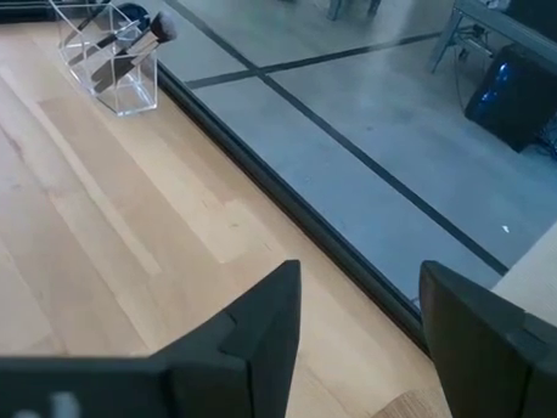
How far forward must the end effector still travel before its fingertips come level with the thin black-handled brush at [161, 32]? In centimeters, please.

38.5 centimeters more.

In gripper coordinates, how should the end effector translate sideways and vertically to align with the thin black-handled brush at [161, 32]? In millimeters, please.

In the tool frame, pointing the fingers straight at the thin black-handled brush at [161, 32] calls for a shift of 191 millimeters to the left and 95 millimeters up.

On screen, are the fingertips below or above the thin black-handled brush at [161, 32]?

The fingertips appear below the thin black-handled brush at [161, 32] in the camera image.

